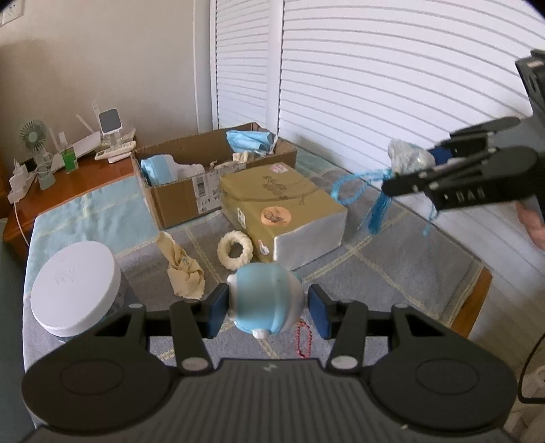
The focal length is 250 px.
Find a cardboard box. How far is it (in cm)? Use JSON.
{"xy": [292, 220], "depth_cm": 24.3}
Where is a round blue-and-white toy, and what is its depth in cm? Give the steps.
Pixel: (265, 294)
Edge pixels: (265, 263), (267, 336)
Size in the image = √((267 − 265)² + (336 − 263)²) = 73 px
Actual size ≈ 4.2 cm
Distance = focal length × actual size ÷ size in the image = 250 × 4.2 ÷ 73 = 14.4 cm
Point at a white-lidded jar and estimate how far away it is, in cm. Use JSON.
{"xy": [82, 285], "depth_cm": 16.2}
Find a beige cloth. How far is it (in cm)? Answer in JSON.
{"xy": [186, 274], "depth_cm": 23.5}
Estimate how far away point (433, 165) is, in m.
0.189
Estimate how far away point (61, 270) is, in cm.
16.9
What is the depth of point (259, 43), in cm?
56.2
